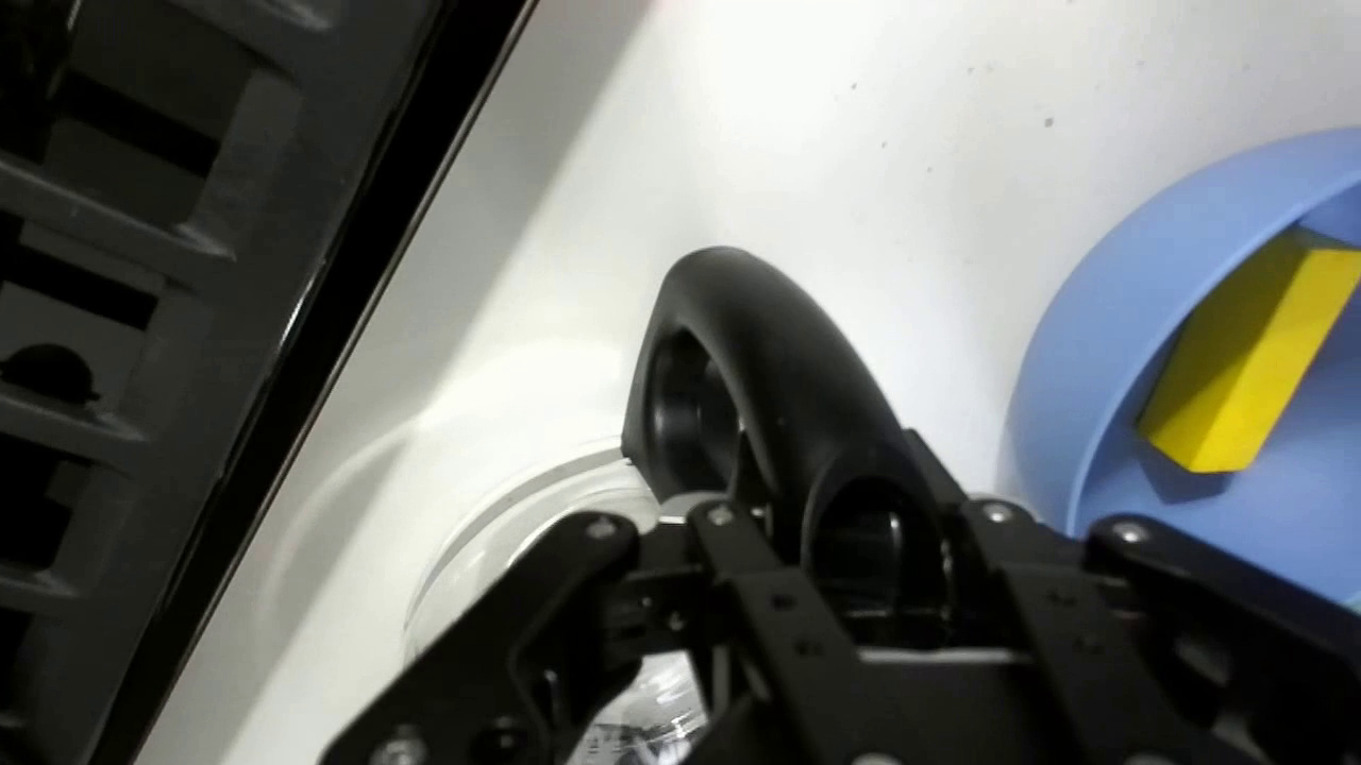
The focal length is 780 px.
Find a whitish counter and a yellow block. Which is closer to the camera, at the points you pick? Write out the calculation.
Whitish counter: pixel (904, 159), depth ≈ 21.9 cm
Yellow block: pixel (1244, 362), depth ≈ 24.8 cm
Comparison: 21.9 < 24.8
Closer to the camera: whitish counter
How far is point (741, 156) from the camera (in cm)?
20.9
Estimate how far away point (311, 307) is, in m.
0.205
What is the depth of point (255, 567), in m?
0.241
